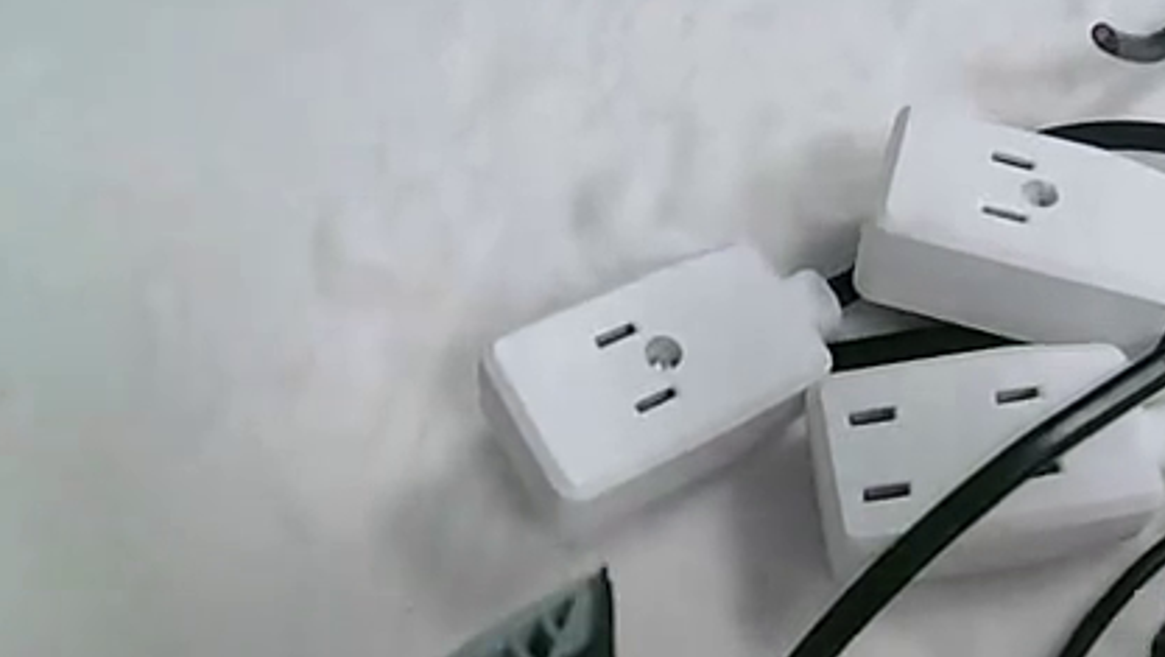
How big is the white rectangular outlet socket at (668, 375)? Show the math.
Real size: about 4.5 cm
Endpoints: (508, 449), (808, 312)
Apparent size = sqrt((808 - 508)^2 + (449 - 312)^2) = 330 px
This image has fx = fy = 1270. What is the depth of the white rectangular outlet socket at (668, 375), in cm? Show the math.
Distance from the camera = focal length * real size / apparent size = 1270 * 4.5 / 330 = 17.3 cm
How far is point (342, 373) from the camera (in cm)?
19.8
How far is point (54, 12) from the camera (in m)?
0.226
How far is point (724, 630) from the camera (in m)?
0.180
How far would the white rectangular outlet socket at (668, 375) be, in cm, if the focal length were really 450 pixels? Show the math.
Distance from the camera = focal length * real size / apparent size = 450 * 4.5 / 330 = 6.1 cm
